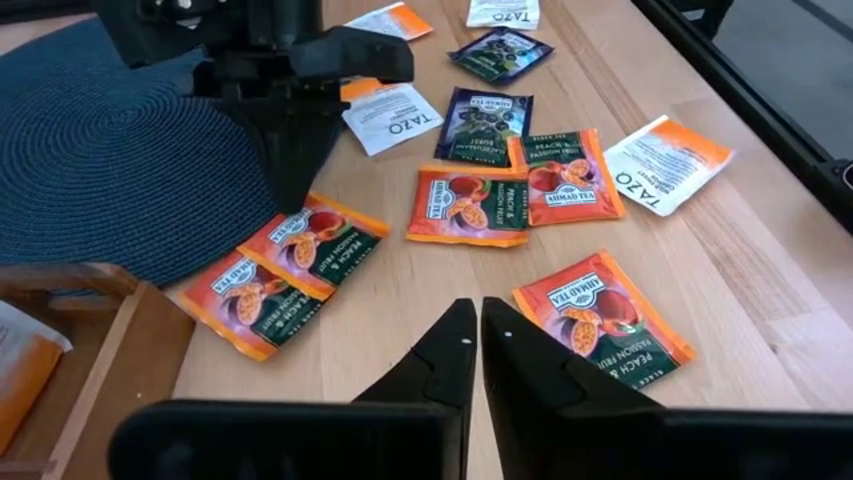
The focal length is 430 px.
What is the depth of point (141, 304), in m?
0.208
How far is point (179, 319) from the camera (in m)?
0.236
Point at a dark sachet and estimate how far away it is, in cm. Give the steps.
Position in the image: (487, 118)
Edges: (445, 121), (527, 134)
Size in pixels = sqrt((527 - 445)^2 + (134 - 121)^2) = 83 px
Real size ≈ 6.3 cm
Depth = focal length * real size / size in pixels = 430 * 6.3 / 83 = 32.6 cm
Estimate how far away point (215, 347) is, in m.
0.241
